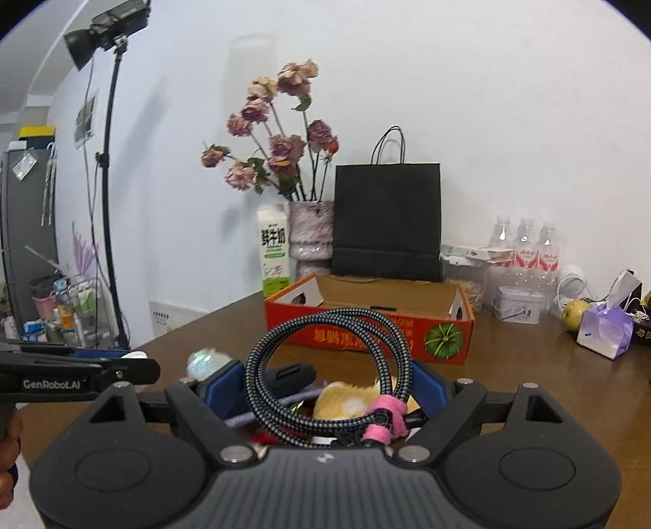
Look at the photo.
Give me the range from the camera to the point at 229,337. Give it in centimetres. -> 52.9 centimetres
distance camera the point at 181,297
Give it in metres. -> 1.182 metres
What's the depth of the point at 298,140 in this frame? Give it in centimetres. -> 61.2 centimetres
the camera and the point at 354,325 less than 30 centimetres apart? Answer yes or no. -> Yes
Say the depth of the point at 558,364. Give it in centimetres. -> 38.2 centimetres
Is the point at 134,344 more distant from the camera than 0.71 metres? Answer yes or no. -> Yes
